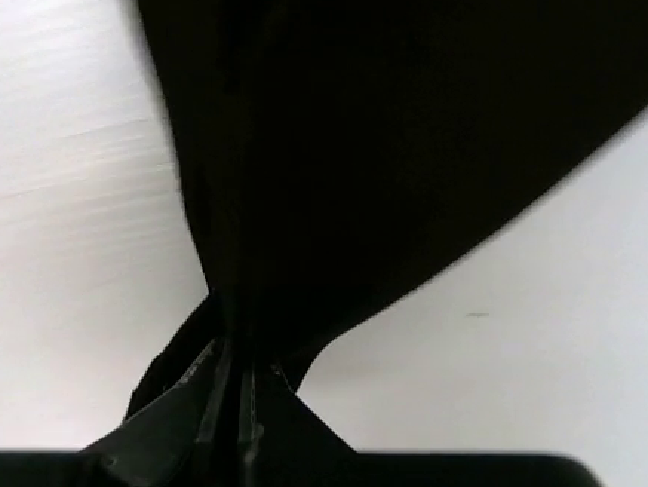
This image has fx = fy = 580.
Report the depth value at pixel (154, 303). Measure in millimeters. 204 mm.
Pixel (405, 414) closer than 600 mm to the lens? Yes.
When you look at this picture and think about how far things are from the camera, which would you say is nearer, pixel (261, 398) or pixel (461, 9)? Pixel (261, 398).
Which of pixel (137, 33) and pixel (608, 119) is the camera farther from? Pixel (608, 119).
